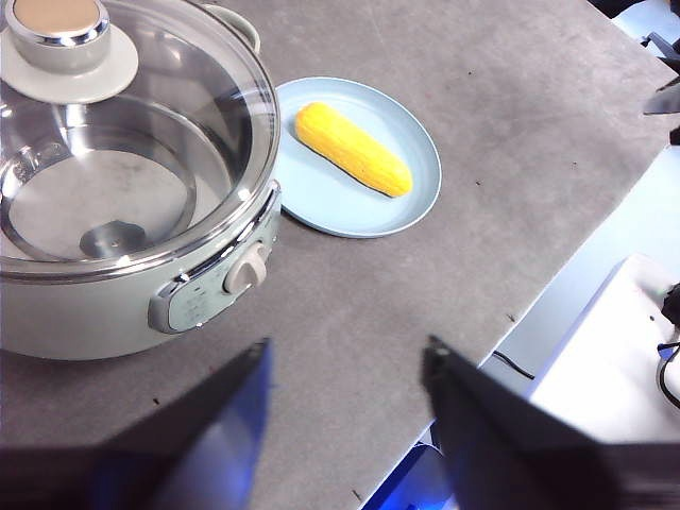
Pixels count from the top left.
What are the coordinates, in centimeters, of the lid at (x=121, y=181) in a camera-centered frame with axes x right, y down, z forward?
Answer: (-17.6, -5.8, 37.7)
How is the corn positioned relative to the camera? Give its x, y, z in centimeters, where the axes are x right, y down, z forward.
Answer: (-2.3, -12.1, 46.5)
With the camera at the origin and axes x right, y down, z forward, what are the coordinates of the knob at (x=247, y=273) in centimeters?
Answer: (-6.7, 1.2, 31.7)
